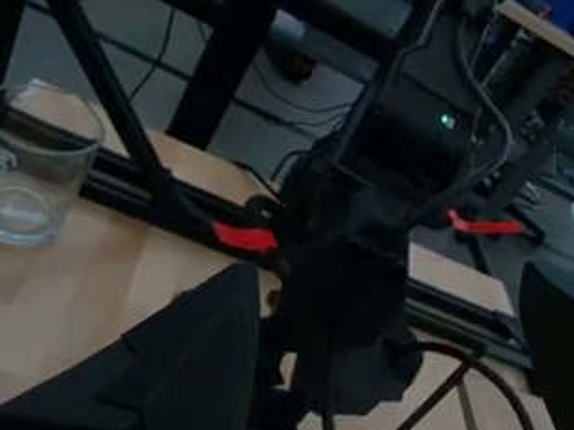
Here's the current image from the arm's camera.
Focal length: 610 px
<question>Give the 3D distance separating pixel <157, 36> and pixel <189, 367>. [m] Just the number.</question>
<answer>2.863</answer>
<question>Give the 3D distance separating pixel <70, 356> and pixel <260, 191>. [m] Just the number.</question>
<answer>0.365</answer>
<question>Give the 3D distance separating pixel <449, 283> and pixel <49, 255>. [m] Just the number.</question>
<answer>0.543</answer>
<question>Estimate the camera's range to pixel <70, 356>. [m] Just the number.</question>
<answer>0.523</answer>
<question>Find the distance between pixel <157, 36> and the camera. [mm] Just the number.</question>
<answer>2754</answer>
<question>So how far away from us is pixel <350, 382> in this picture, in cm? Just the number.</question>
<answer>36.6</answer>
